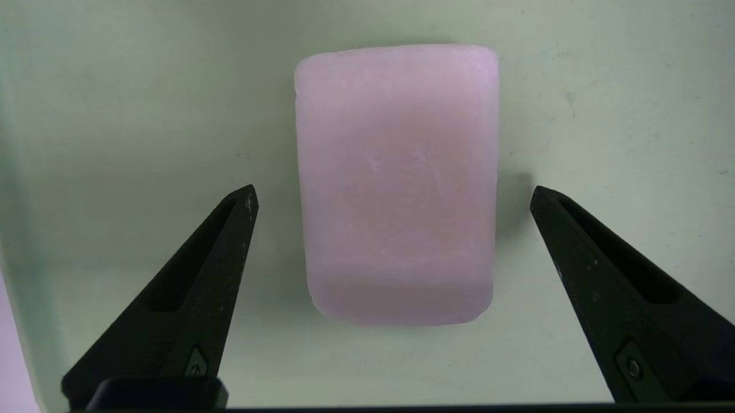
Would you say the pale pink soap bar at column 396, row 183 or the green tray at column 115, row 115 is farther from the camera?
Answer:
green tray
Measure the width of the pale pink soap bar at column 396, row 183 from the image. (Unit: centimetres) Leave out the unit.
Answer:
5.9
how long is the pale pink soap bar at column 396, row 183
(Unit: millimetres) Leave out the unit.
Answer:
85
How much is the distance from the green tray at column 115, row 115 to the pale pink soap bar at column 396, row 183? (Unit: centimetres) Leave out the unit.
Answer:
11.2
